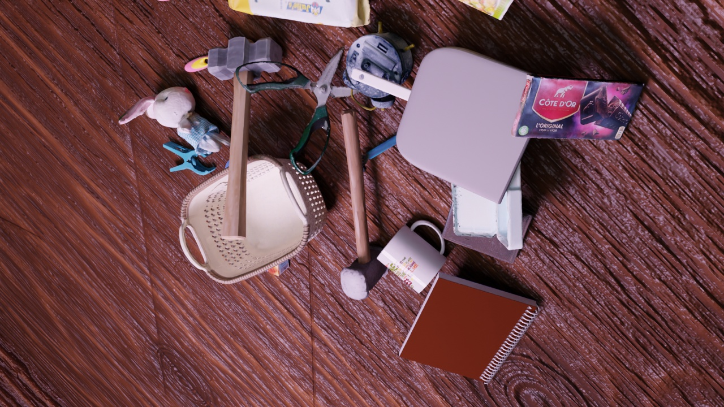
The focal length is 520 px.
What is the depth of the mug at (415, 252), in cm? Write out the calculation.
Endpoints: (437, 228), (397, 276)
Real size ≈ 10.4 cm
Size in pixels = √((437 - 397)² + (276 - 228)²) = 62 px
Depth = focal length · real size / size in pixels = 520 · 10.4 / 62 = 87.2 cm
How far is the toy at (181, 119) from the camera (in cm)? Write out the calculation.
Endpoints: (131, 107), (229, 144)
Real size ≈ 19.7 cm
Size in pixels = √((229 - 131)² + (144 - 107)²) = 105 px
Depth = focal length · real size / size in pixels = 520 · 19.7 / 105 = 97.6 cm
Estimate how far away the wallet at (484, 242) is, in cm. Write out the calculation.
Endpoints: (449, 210), (525, 235)
Real size ≈ 12.1 cm
Size in pixels = √((525 - 449)² + (235 - 210)²) = 80 px
Depth = focal length · real size / size in pixels = 520 · 12.1 / 80 = 78.7 cm
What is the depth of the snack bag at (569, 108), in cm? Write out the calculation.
Endpoints: (519, 106), (632, 114)
Real size ≈ 13.3 cm
Size in pixels = √((632 - 519)² + (114 - 106)²) = 113 px
Depth = focal length · real size / size in pixels = 520 · 13.3 / 113 = 61.2 cm
